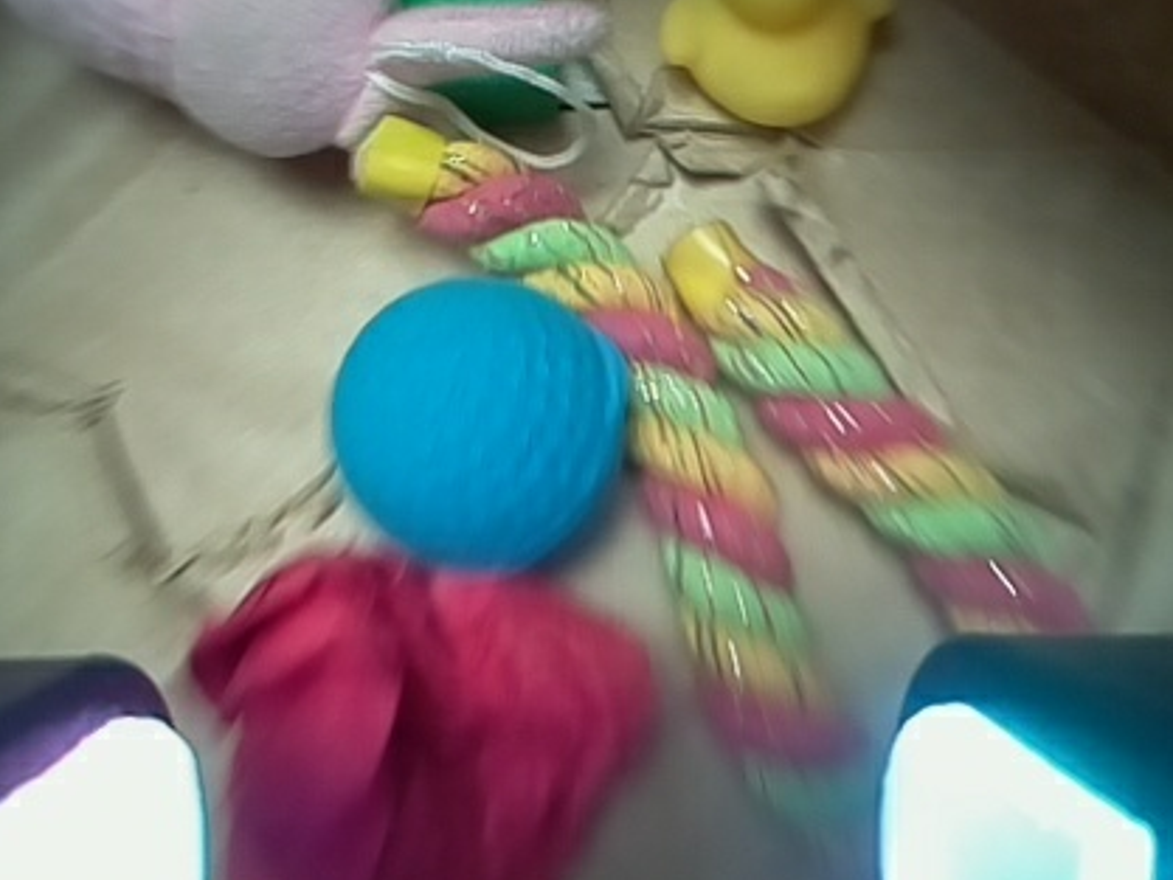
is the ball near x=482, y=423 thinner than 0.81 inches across No
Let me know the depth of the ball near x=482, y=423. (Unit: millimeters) 120 millimeters
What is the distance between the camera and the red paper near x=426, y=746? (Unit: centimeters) 10.9 centimeters
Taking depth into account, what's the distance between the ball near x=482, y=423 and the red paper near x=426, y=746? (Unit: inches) 1.6 inches
